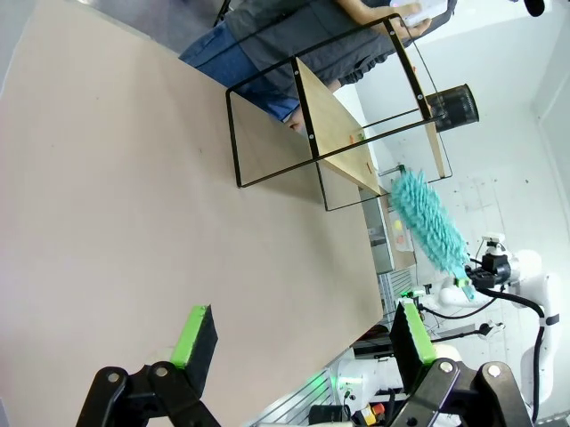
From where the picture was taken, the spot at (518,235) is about 287 centimeters away.
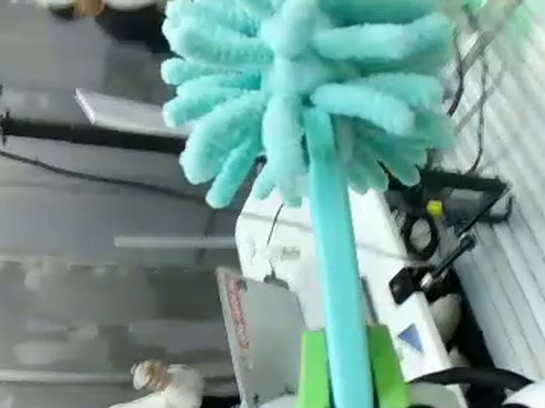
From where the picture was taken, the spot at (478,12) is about 80 centimeters away.
